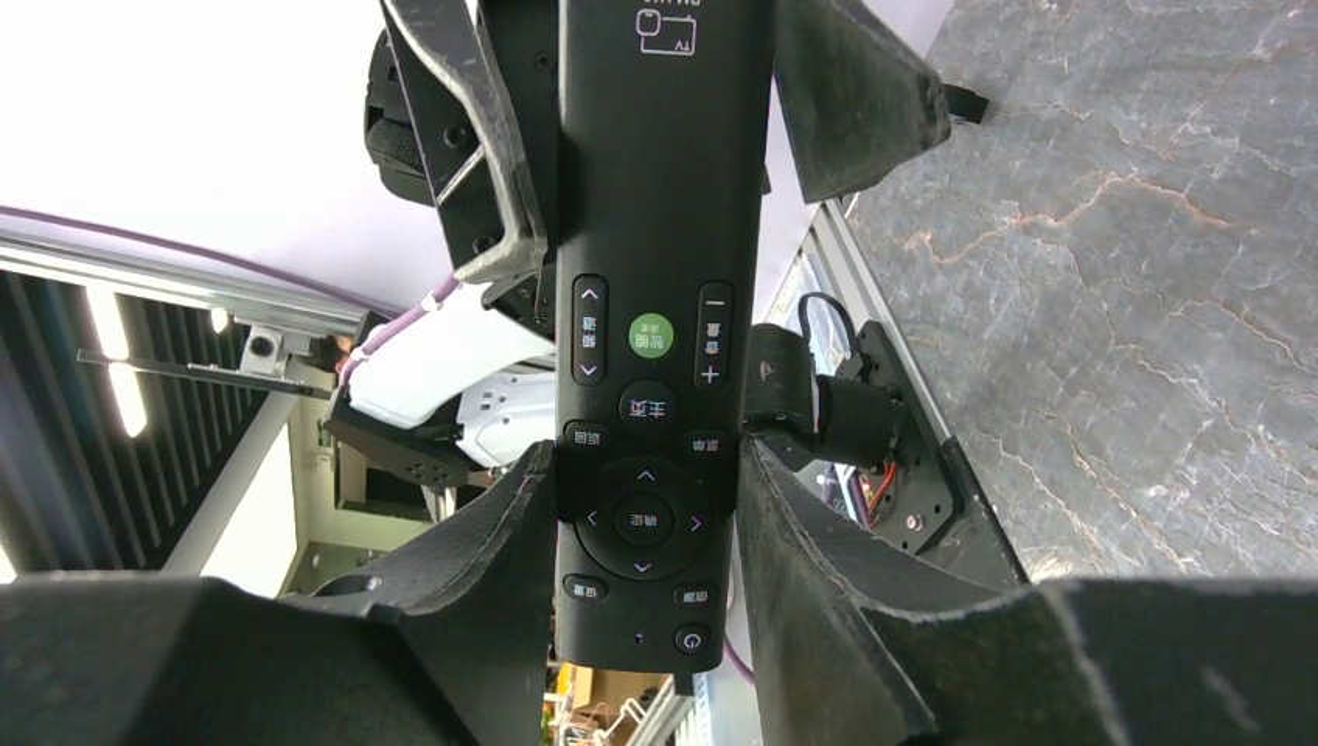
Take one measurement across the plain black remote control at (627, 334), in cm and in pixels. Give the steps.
True span ≈ 3.8 cm
Edges: (559, 334), (748, 336)
Span in pixels = √((748 - 559)² + (336 - 334)²) = 189 px
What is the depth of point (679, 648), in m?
0.148
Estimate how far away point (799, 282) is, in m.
0.739
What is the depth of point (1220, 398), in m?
0.276
